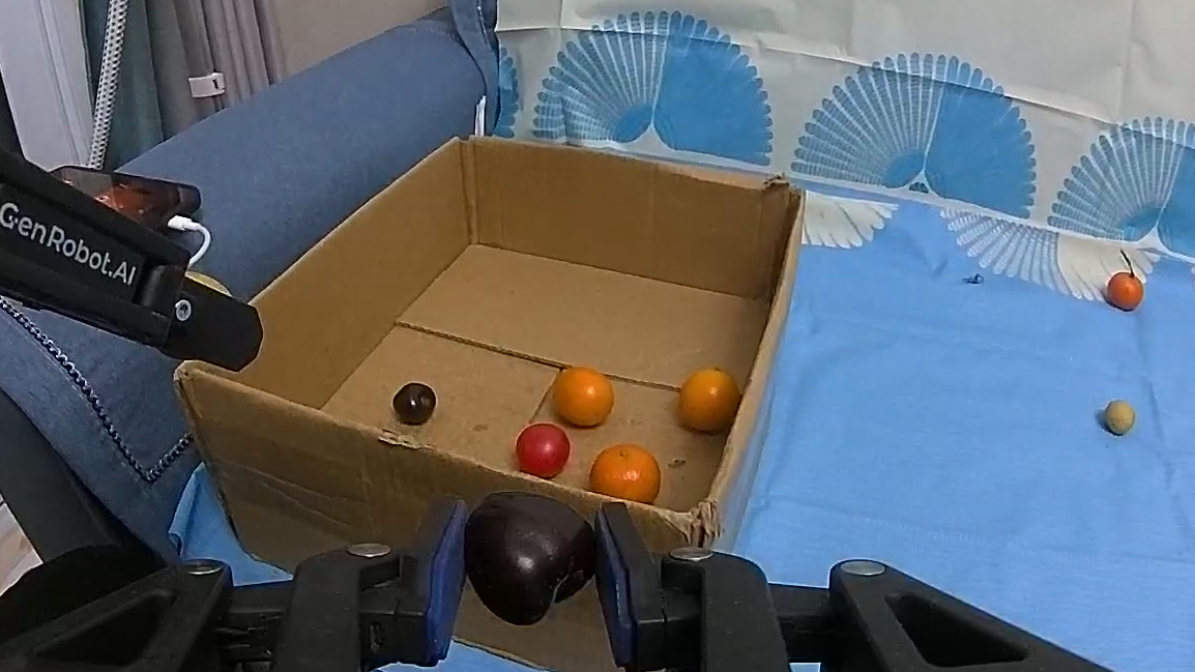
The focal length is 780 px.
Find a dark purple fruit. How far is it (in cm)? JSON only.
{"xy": [525, 556], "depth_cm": 12.4}
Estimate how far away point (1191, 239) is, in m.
0.630
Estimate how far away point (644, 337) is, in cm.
55.9
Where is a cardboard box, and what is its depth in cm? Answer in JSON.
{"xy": [292, 442], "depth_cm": 36.2}
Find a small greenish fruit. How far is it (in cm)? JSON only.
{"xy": [1117, 416], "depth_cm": 46.1}
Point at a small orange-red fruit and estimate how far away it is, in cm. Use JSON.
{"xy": [1125, 291], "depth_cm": 57.3}
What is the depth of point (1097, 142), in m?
0.647
